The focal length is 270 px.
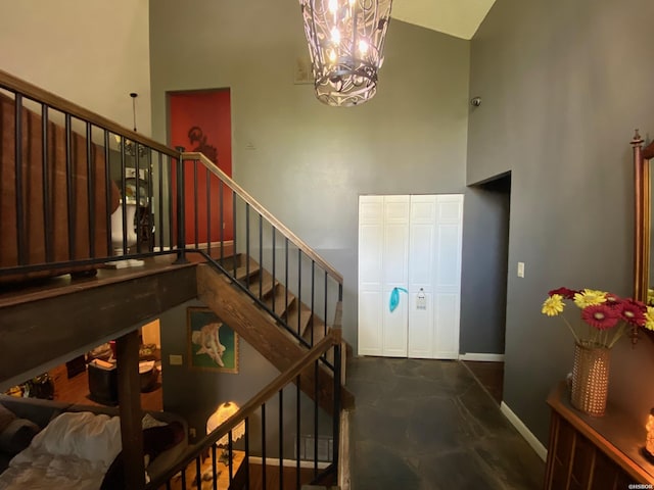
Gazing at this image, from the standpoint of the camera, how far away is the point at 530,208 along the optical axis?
2012 mm

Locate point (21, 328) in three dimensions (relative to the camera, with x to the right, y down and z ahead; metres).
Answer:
(-1.09, 0.30, 0.98)

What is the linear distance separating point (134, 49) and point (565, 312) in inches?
208

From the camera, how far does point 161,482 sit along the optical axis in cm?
124

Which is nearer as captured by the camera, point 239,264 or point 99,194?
point 99,194

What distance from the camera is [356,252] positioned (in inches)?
134

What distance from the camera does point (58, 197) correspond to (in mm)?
1298

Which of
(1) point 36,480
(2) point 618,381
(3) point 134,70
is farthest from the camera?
(3) point 134,70

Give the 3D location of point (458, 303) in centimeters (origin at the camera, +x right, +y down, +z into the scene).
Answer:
(159, 71, 330)

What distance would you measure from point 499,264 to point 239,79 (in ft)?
12.9

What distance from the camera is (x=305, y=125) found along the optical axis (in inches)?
134

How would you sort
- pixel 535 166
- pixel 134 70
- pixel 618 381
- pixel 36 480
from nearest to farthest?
pixel 618 381 → pixel 535 166 → pixel 36 480 → pixel 134 70

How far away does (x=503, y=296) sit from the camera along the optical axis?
325 cm

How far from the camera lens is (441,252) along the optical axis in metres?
3.29

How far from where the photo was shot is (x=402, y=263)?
3330 mm

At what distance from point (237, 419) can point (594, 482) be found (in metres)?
1.47

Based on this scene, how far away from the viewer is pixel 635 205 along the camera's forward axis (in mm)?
1232

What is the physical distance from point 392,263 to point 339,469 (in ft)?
6.95

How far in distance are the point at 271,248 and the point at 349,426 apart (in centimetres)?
220

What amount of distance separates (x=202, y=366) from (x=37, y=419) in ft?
7.29

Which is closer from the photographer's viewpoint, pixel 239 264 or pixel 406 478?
pixel 406 478

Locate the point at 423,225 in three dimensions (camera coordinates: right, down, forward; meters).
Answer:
(1.17, -0.24, 3.30)

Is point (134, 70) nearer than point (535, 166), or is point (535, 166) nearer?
point (535, 166)
